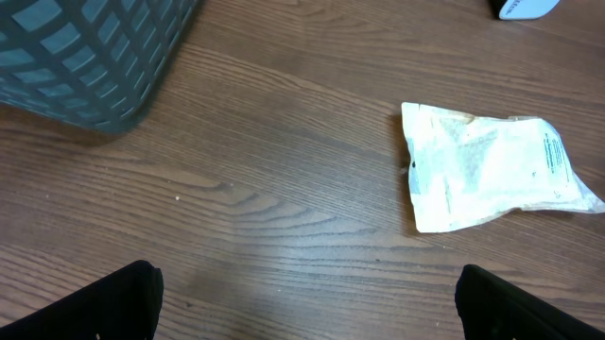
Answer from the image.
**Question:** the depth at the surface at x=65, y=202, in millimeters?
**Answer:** 321 mm

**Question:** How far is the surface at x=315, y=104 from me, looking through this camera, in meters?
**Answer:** 0.391 m

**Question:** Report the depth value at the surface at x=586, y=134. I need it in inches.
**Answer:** 16.9 in

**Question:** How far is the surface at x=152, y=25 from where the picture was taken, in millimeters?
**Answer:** 284 mm

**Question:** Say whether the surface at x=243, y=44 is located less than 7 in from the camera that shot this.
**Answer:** no

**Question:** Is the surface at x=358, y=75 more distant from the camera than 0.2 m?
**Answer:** yes

